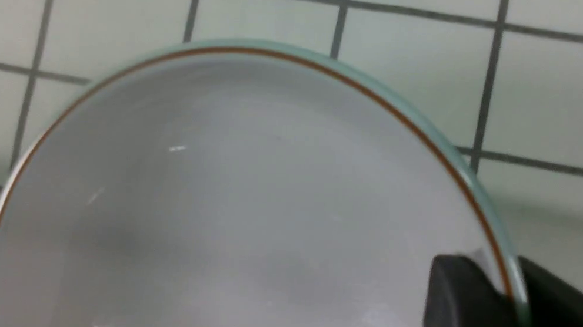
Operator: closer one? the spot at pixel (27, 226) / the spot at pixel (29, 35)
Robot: Closer: the spot at pixel (27, 226)
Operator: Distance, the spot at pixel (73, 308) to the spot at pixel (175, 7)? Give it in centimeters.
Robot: ~9.6 centimeters
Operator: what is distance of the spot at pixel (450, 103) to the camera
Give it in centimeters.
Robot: 15.9 centimeters or so.
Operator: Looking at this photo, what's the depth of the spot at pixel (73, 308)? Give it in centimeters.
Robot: Roughly 15.6 centimeters from the viewpoint.
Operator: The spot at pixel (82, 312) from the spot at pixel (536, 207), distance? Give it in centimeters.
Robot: It's about 13.6 centimeters.
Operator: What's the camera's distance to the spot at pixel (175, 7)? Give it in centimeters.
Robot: Depth: 16.6 centimeters.
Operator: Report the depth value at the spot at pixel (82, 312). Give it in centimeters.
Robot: Looks like 15.8 centimeters.
